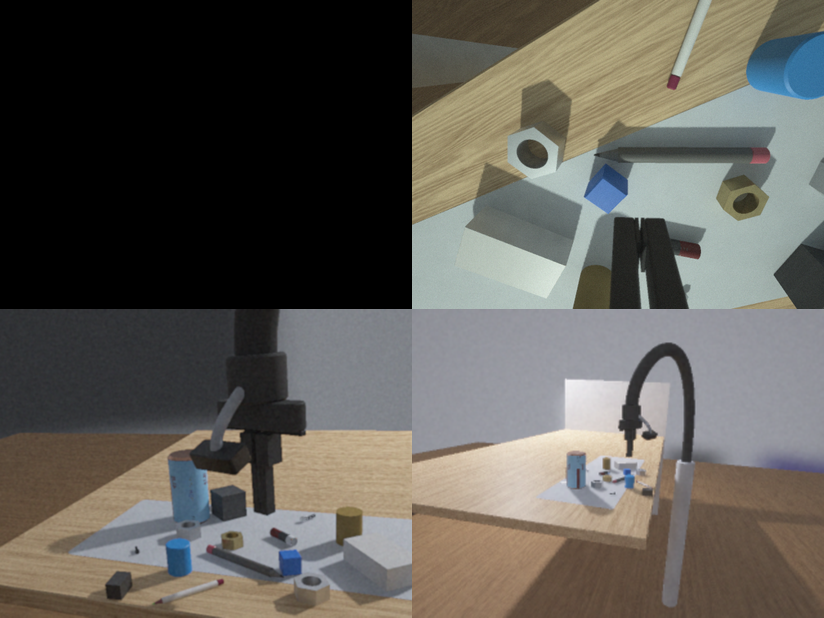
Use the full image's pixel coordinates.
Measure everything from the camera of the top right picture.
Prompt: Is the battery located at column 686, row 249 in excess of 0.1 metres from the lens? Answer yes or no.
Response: Yes

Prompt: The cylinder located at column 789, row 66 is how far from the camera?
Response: Roughly 0.114 metres

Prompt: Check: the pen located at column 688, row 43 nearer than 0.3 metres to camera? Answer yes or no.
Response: Yes

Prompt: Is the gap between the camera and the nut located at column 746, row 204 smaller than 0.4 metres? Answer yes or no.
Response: Yes

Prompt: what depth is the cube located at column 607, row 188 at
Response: Roughly 0.168 metres

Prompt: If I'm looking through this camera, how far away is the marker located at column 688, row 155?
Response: Roughly 0.168 metres

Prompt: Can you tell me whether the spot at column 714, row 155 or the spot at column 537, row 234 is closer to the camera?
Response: The spot at column 714, row 155

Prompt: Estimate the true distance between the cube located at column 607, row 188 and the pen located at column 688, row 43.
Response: Roughly 0.118 metres

